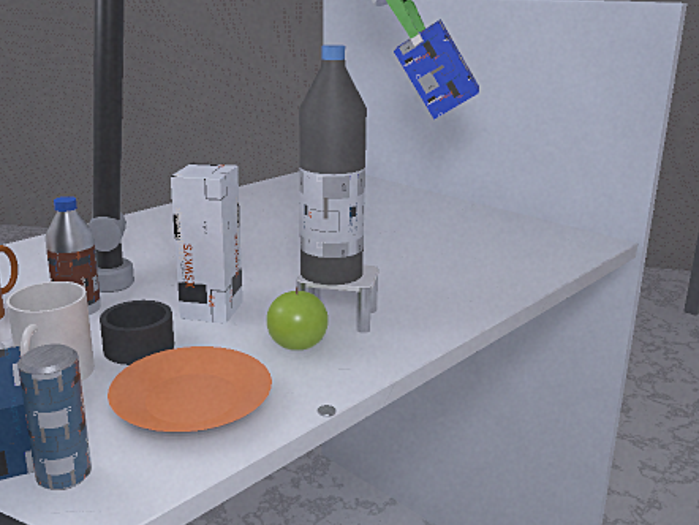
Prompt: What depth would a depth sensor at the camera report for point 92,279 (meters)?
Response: 1.054 meters.

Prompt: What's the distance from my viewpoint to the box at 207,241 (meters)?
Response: 1.005 meters.

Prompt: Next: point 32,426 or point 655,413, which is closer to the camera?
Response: Point 32,426.

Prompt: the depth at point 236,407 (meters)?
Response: 0.838 meters.

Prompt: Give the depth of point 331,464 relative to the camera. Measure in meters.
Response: 2.183 meters.

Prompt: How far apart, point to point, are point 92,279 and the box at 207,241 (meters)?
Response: 0.190 meters.

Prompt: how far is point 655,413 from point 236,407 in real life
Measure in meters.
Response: 2.007 meters.

